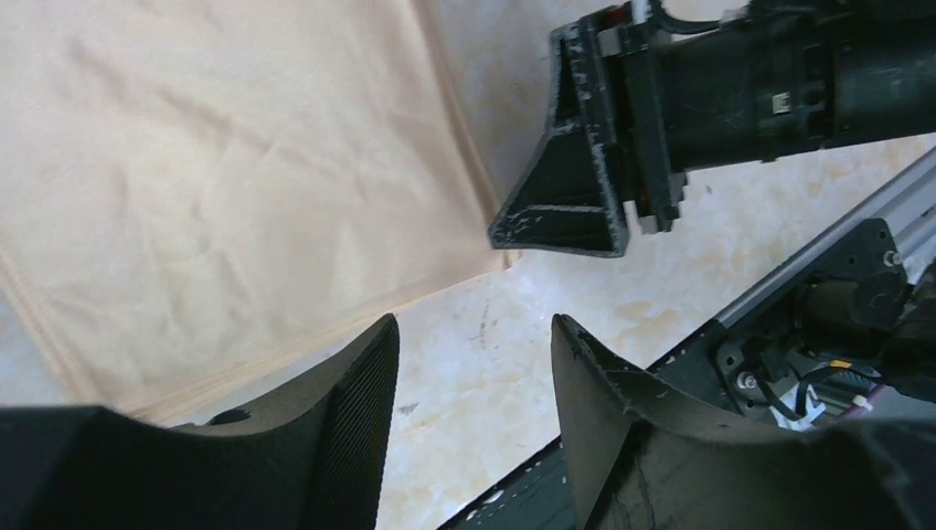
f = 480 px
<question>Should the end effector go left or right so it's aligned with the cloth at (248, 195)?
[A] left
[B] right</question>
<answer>A</answer>
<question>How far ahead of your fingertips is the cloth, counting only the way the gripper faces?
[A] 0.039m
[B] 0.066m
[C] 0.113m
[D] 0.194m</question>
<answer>C</answer>
